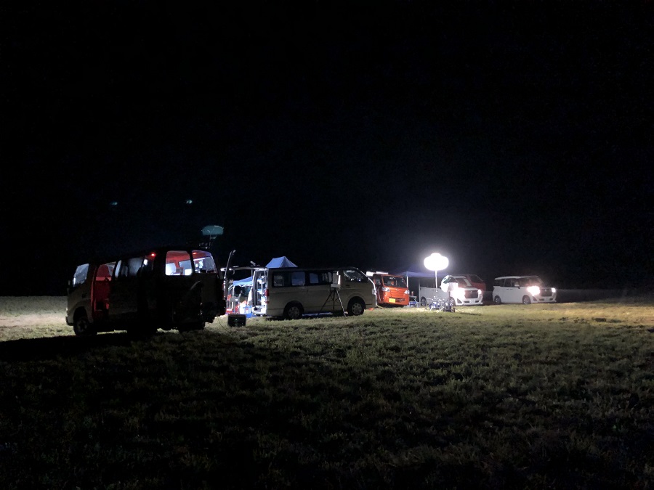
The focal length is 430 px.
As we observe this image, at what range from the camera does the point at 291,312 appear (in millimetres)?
14945

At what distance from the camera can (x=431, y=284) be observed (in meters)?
26.0

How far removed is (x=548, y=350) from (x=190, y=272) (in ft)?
25.0

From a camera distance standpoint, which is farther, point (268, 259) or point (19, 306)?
point (268, 259)

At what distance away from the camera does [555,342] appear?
880cm

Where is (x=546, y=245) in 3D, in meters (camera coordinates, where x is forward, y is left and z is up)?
(60.88, -31.11, -0.10)

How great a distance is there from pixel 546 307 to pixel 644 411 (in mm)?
15449

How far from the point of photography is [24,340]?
33.1 ft

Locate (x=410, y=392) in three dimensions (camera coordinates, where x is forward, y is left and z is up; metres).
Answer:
(5.35, -1.04, -1.83)

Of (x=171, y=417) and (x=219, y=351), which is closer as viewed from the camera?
(x=171, y=417)

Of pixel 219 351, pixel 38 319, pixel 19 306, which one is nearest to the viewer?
pixel 219 351

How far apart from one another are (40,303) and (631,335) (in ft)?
97.5

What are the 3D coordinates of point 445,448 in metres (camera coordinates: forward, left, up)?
(3.75, -1.04, -1.77)

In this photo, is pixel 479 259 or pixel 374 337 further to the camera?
pixel 479 259

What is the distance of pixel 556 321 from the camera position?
12.6 metres

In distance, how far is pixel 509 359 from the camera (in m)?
7.16

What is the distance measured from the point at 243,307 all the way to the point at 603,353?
11.3 metres

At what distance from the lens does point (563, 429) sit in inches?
164

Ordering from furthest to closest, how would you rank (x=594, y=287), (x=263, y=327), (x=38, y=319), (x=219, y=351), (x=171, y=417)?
1. (x=594, y=287)
2. (x=38, y=319)
3. (x=263, y=327)
4. (x=219, y=351)
5. (x=171, y=417)

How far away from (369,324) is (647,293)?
2516 cm

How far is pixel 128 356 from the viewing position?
24.5 ft

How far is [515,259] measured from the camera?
5894cm

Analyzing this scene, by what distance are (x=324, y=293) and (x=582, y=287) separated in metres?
39.0
